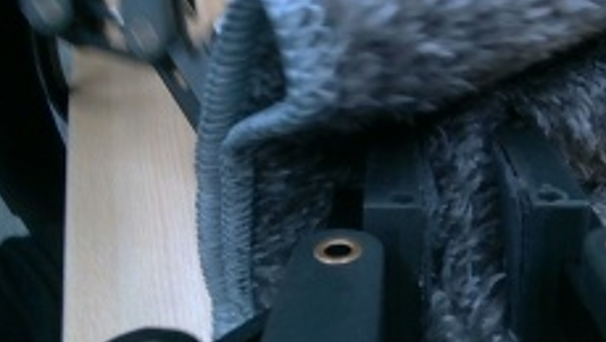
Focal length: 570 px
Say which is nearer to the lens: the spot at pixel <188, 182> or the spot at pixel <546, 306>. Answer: the spot at pixel <546, 306>
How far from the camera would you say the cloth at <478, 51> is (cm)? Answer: 7.7cm
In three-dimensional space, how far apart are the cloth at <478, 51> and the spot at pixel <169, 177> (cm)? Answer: 21.9cm
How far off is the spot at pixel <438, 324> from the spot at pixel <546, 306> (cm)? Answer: 1.5cm
